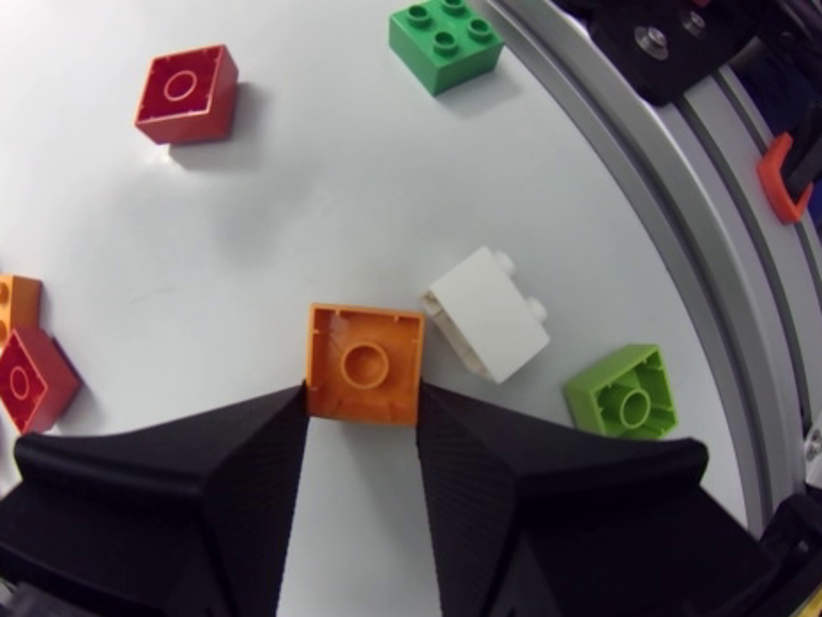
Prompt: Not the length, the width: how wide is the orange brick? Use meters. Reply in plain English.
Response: About 0.032 m.

